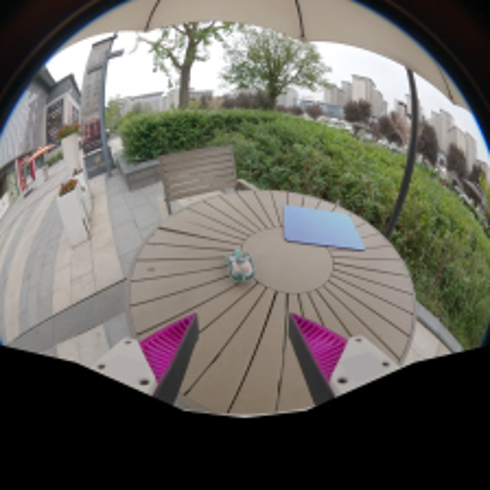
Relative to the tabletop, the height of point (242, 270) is 20 millimeters.
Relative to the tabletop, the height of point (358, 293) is 0 millimeters.
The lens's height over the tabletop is 325 millimeters.
